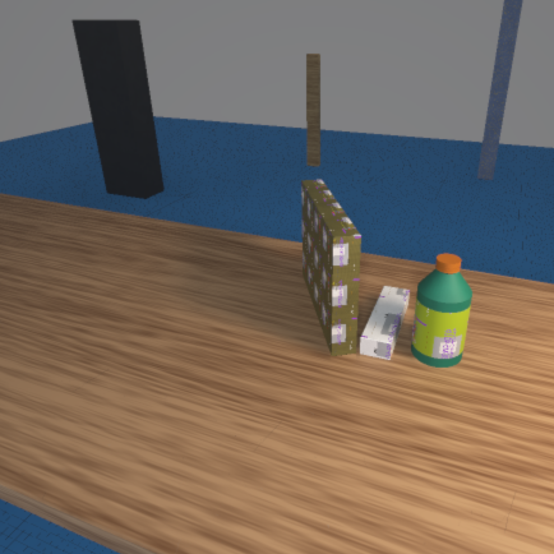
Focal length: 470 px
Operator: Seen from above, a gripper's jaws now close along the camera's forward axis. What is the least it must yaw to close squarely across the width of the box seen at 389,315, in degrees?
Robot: 66
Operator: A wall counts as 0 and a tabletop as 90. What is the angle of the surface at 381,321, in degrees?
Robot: 90
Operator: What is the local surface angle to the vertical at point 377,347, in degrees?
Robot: 1
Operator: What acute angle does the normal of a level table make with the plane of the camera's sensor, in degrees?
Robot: 28
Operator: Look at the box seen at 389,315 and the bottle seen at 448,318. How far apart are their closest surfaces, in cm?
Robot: 2.2
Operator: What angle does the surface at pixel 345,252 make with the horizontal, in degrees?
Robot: 90
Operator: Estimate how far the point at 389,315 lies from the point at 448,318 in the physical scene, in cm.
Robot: 11.1
